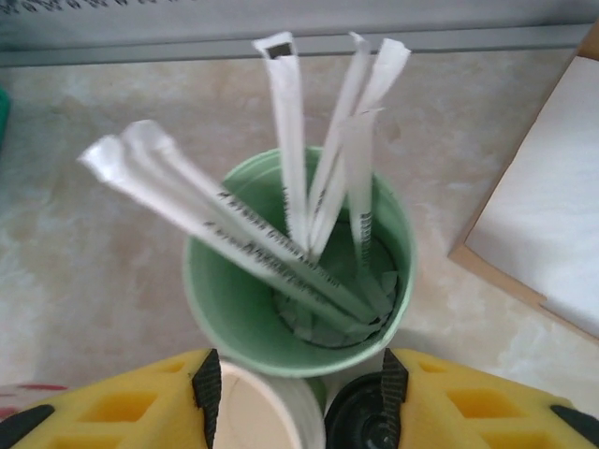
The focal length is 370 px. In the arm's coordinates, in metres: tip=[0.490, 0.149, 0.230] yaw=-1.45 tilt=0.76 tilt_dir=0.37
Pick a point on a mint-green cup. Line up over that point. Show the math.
Mint-green cup: pixel (235, 299)
Where the gripper would land: (334, 355)
Error right in the image ≈ -0.062 m
Error up in the image ≈ 0.028 m
Image right, in the arm's axes = (cos(yaw), sin(yaw)) = (cos(-1.45), sin(-1.45)) = (0.121, -0.993)
Image up, in the arm's axes = (-sin(yaw), cos(yaw)) = (0.993, 0.121)
Move = error right × image right + error up × image up = -0.062 × (0.121, -0.993) + 0.028 × (0.993, 0.121) = (0.020, 0.065) m
New position = tip + move = (0.490, 0.149) + (0.020, 0.065) = (0.510, 0.214) m
Length of the move = √(0.020² + 0.065²) = 0.068 m
Lined up before the move (within 0.02 m)? 0.068 ≥ 0.02, so no
